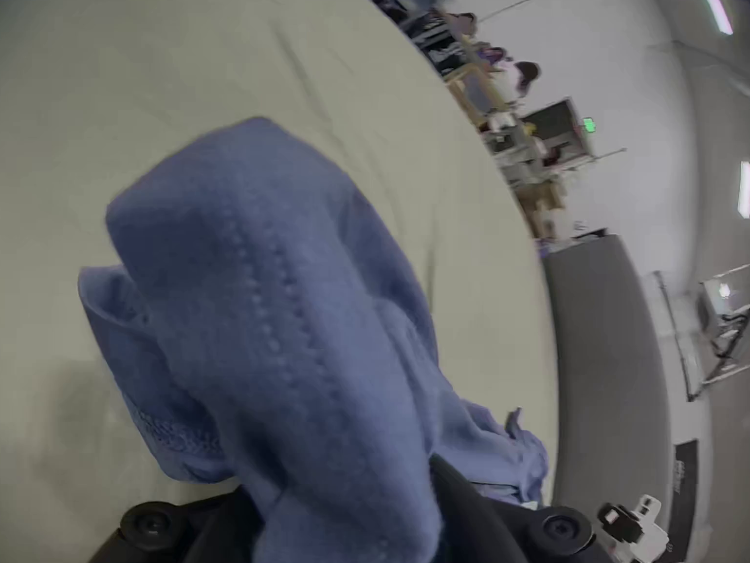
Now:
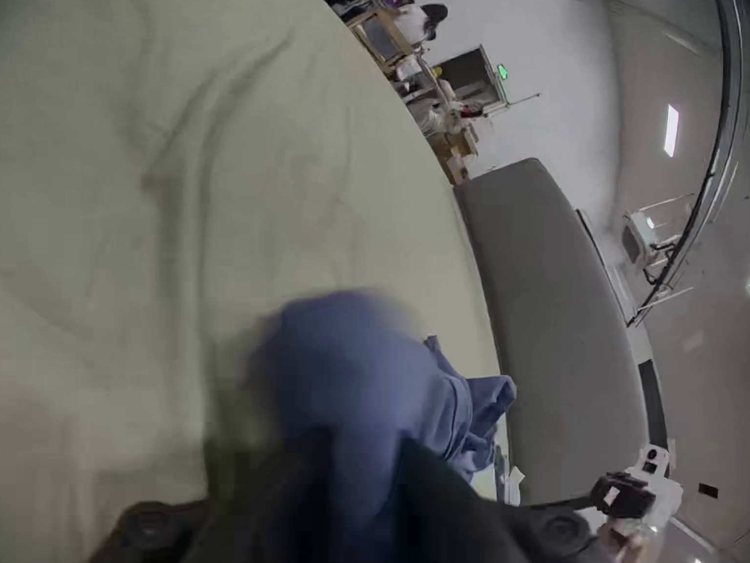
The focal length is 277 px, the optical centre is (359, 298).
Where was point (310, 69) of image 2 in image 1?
[456, 197]
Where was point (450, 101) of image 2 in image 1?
[541, 155]
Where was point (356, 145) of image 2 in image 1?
[481, 263]
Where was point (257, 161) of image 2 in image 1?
[445, 307]
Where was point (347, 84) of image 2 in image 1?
[473, 194]
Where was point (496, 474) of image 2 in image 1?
hidden
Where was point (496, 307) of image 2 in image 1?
[561, 376]
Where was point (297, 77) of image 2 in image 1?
[452, 214]
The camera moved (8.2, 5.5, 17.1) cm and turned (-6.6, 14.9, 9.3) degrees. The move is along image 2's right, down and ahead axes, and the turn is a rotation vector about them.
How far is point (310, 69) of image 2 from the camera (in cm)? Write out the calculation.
In image 1: (456, 197)
Lens distortion: too large to triangulate
Estimated depth ≈ 28.0 cm
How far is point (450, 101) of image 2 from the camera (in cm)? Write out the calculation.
In image 1: (541, 155)
Lens distortion: too large to triangulate
Estimated depth ≈ 242.0 cm
